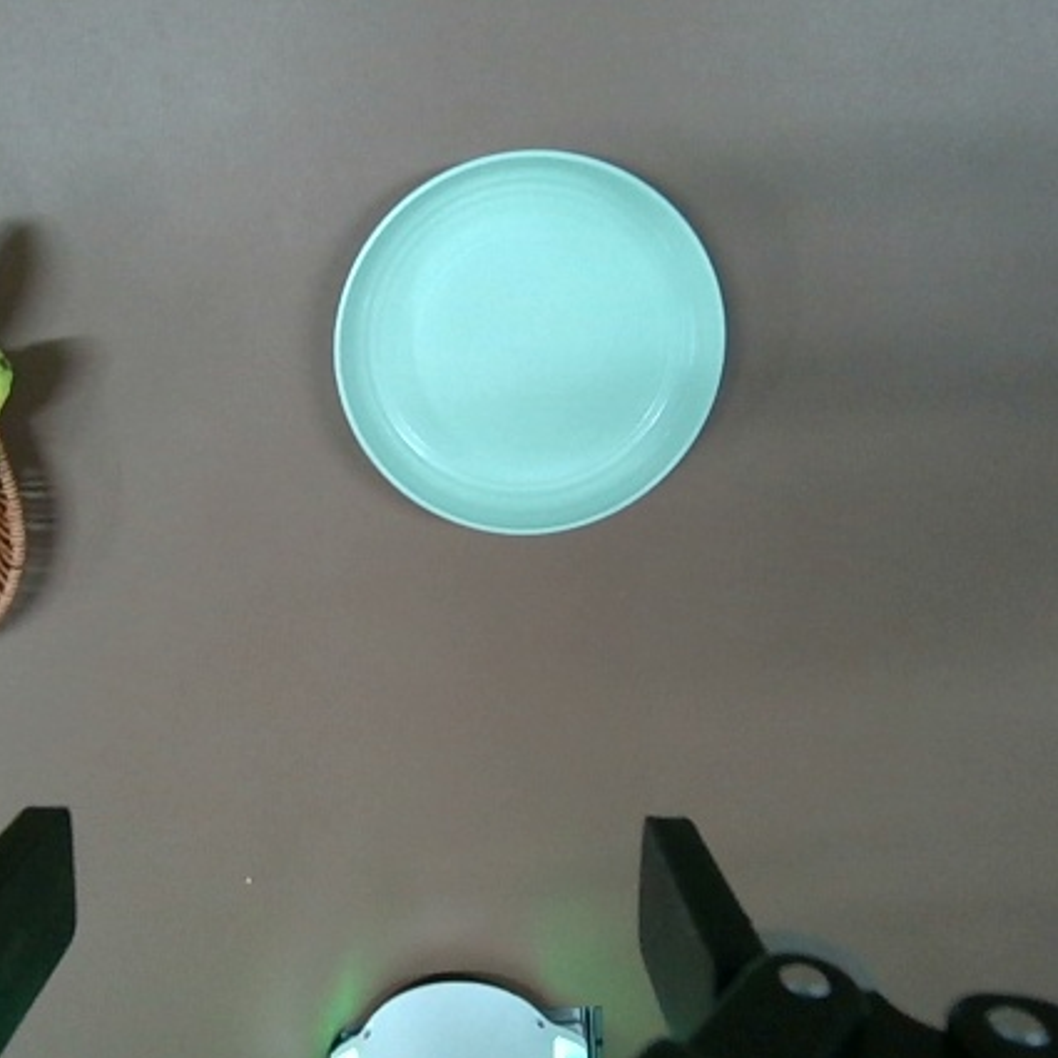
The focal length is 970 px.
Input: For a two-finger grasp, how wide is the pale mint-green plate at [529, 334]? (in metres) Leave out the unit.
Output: 0.20
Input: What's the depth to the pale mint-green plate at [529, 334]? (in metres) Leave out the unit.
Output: 0.51
